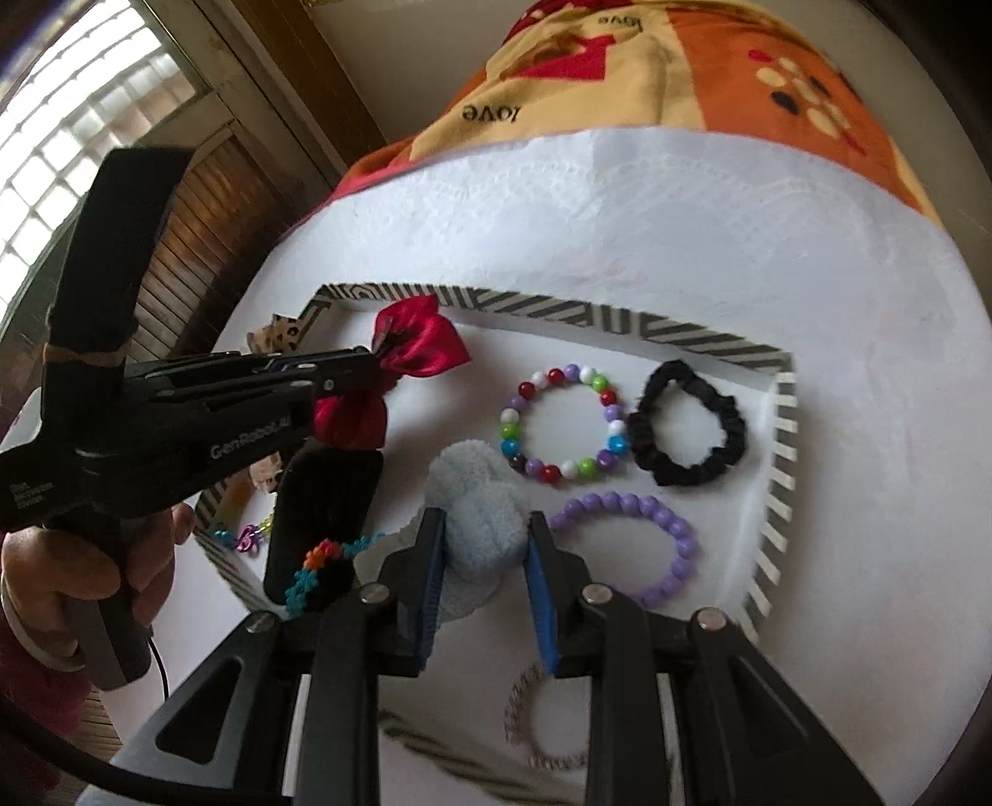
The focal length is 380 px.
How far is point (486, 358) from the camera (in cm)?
23.0
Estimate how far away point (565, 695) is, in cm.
13.5
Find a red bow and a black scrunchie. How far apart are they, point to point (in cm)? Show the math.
Red bow: pixel (425, 342), depth ~ 19.0 cm
Black scrunchie: pixel (649, 457), depth ~ 15.9 cm
Offset in the image plane ~ 11.9 cm
Depth offset = 19.0 - 15.9 = 3.1 cm
Total distance = sqrt(offset in the image plane**2 + depth offset**2) = sqrt(11.9**2 + 3.1**2) = 12.3 cm
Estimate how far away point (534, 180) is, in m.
0.230
